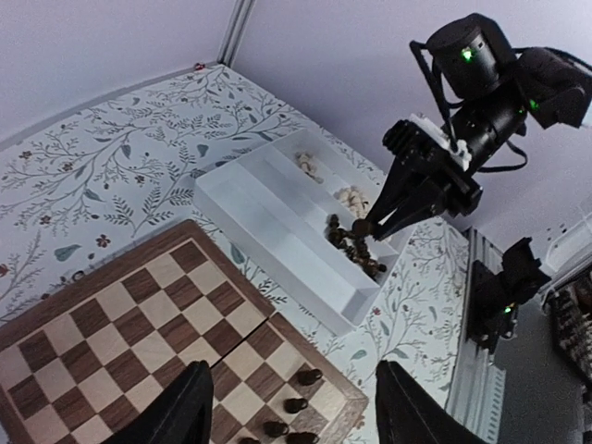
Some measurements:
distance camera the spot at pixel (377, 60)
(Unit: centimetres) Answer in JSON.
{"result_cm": 57.3}
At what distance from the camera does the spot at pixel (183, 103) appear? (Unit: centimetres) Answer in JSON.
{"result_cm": 52.4}
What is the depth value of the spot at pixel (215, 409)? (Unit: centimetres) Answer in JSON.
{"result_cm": 23.3}
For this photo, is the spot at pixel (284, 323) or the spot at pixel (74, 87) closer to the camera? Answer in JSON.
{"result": "spot at pixel (284, 323)"}
